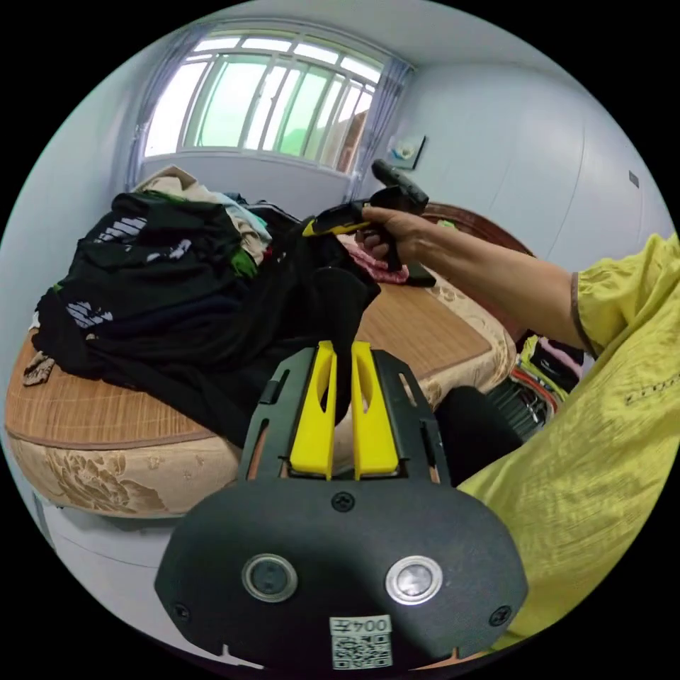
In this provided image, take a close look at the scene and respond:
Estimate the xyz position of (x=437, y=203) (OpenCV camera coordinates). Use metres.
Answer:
(0.863, -1.288, 1.402)

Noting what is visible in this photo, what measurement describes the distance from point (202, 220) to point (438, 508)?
0.656 m

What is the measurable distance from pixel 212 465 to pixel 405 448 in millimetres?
332

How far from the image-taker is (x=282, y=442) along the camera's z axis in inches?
2.61

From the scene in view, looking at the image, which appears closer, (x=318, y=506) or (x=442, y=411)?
(x=318, y=506)

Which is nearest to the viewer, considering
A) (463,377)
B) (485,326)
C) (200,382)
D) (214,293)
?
(200,382)

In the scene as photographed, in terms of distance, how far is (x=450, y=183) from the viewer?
4.234ft

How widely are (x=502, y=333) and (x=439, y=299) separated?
1.469 ft

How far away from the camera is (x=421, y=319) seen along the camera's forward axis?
844 millimetres

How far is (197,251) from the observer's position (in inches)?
16.08

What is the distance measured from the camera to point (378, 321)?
0.708 meters

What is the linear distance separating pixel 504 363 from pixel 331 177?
101.24 inches

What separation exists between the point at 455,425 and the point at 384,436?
0.499 m

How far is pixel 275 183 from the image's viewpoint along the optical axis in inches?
64.68

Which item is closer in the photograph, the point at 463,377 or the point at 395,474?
the point at 395,474

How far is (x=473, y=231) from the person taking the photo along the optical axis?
3.910ft

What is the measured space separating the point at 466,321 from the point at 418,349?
63.3 cm

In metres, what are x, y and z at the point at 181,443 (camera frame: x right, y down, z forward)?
(-0.257, 0.155, 0.233)

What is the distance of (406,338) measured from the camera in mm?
674

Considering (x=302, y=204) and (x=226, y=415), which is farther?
(x=302, y=204)

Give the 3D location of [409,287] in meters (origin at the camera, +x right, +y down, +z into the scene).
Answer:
(0.412, -0.359, 1.153)

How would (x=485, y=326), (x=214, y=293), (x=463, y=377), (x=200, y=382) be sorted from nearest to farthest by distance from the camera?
(x=200, y=382) < (x=214, y=293) < (x=463, y=377) < (x=485, y=326)

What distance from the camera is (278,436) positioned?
2.68 inches
